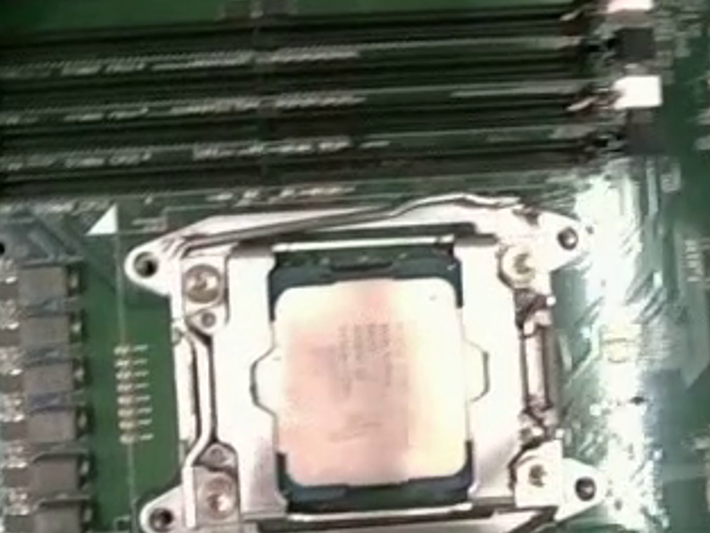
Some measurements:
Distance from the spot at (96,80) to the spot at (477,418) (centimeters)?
11.2 cm
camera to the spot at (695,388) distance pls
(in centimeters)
20.9 cm
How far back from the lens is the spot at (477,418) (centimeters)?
19.7 cm
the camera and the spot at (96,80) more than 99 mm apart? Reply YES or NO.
YES
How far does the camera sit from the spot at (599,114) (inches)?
7.8 in
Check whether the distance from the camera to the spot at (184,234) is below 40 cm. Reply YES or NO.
YES
